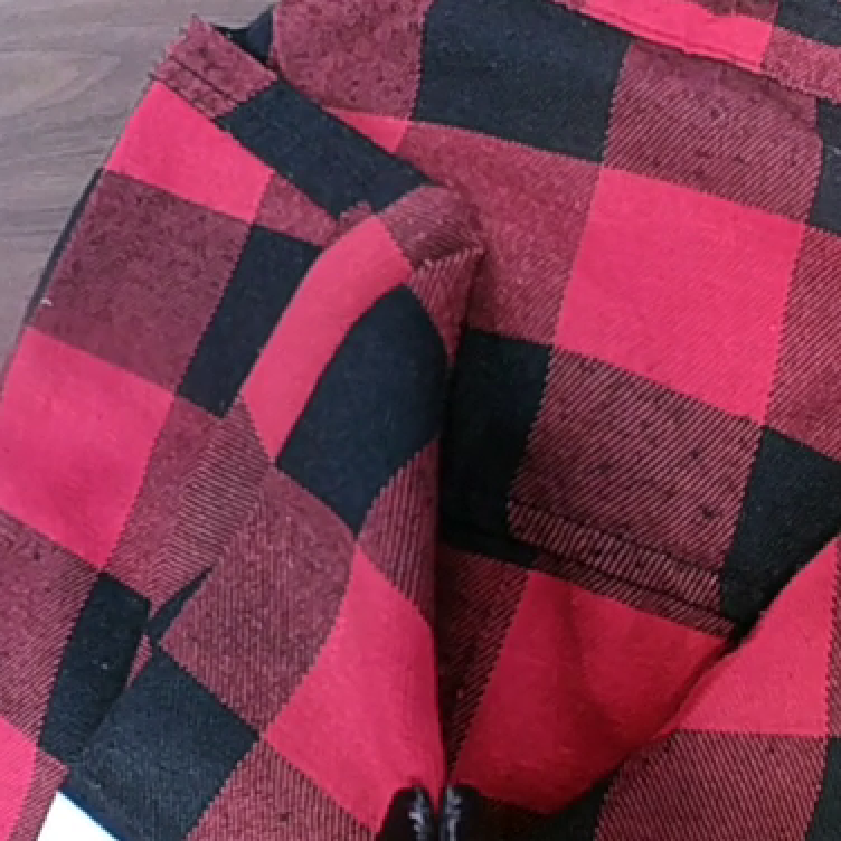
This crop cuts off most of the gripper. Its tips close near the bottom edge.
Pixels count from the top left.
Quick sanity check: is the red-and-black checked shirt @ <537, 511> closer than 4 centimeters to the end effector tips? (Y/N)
N
